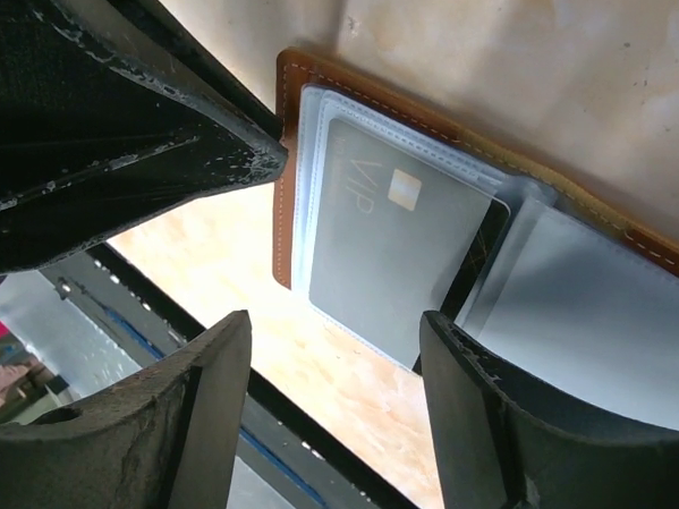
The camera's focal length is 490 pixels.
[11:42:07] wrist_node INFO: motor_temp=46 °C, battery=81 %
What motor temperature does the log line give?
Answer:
The log line gives a motor temperature of 46 °C.
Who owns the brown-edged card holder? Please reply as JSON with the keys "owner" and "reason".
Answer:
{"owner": null, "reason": "The photo doesn't show who it belongs to."}
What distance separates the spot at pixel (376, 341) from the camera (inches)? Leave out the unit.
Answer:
7.1
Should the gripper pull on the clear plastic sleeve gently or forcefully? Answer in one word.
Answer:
Gently
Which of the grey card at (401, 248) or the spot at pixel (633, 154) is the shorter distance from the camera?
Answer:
spot at pixel (633, 154)
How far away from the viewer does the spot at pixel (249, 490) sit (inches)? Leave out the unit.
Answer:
17.9
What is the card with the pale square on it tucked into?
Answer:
A clear plastic sleeve
